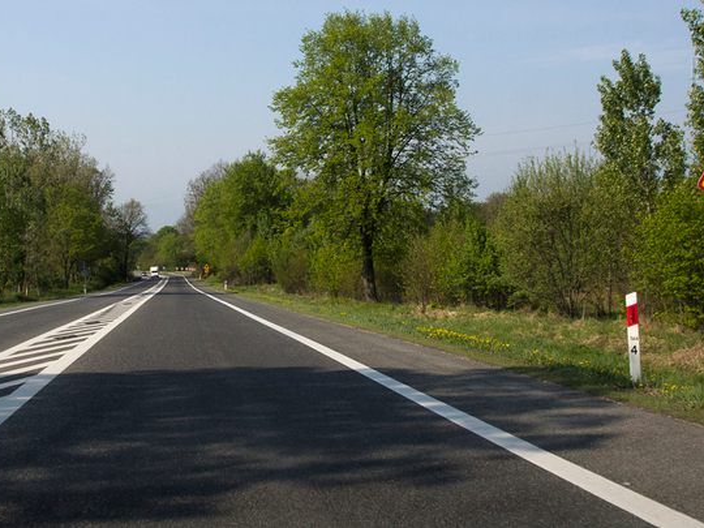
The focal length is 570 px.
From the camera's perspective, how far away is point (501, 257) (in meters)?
18.8

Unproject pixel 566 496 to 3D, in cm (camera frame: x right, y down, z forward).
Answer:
(121, 132, 327)

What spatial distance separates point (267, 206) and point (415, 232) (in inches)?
1539

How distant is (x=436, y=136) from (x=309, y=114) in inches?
203

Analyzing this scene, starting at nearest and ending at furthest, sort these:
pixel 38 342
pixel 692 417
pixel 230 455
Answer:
1. pixel 230 455
2. pixel 692 417
3. pixel 38 342

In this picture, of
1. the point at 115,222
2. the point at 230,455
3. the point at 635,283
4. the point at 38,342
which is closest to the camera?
the point at 230,455

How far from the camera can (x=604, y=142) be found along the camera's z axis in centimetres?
2267

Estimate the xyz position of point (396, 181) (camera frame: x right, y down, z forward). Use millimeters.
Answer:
(1814, -3341, 23121)

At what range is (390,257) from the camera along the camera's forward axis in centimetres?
2523

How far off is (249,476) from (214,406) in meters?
1.96

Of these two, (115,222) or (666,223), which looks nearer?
(666,223)

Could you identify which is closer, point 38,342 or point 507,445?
point 507,445

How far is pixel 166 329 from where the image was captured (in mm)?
13150

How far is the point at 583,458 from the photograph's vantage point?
12.9 ft

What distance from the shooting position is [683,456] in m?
3.99

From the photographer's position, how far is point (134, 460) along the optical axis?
377 centimetres

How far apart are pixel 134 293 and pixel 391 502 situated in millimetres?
39840

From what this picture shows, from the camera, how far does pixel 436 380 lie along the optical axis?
6.80 m

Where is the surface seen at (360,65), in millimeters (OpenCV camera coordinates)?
(332, -8039, 23014)

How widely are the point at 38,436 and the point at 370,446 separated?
259 centimetres

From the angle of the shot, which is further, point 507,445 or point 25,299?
point 25,299

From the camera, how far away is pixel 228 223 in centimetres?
5996

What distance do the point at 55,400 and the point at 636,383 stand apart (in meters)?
6.32
